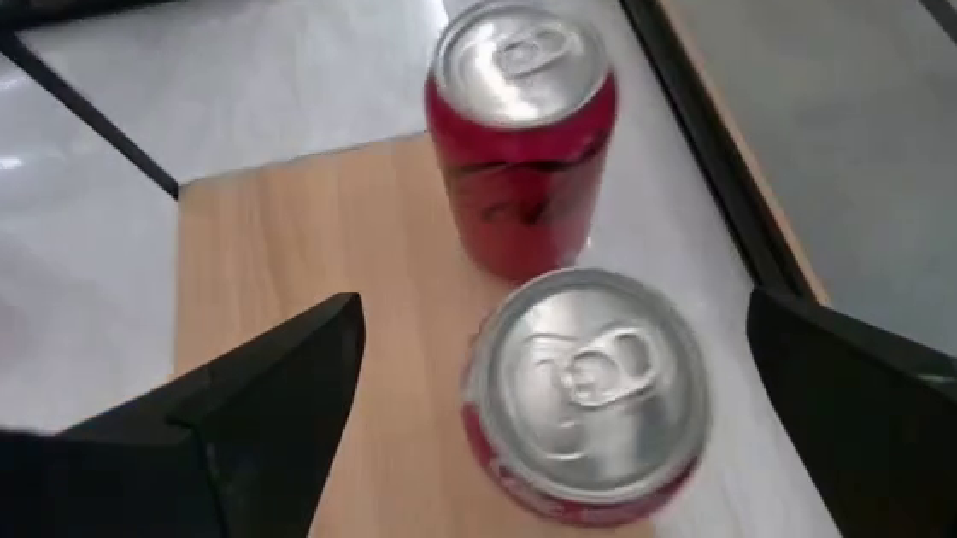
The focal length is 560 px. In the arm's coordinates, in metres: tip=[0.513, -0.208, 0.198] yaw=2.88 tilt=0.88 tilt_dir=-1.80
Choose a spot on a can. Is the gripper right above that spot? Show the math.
Can: at (583, 410)
Going straight down, the gripper lands at: (552, 365)
Error right in the picture ≈ 0.007 m
Error up in the picture ≈ -0.011 m
Picture right, in the arm's axes = (cos(yaw), sin(yaw)) = (cos(2.88), sin(2.88)) = (-0.966, 0.259)
Picture up, in the arm's axes = (-sin(yaw), cos(yaw)) = (-0.259, -0.966)
Move = error right × picture right + error up × picture up = 0.007 × (-0.966, 0.259) + (-0.011) × (-0.259, -0.966) = (-0.004, 0.012) m
Goal = tip + move = (0.513, -0.208) + (-0.004, 0.012) = (0.509, -0.196) m
Length of the move = √((-0.004)² + 0.012²) = 0.013 m
Lined up (within 0.02 m)? 0.013 < 0.02, so yes
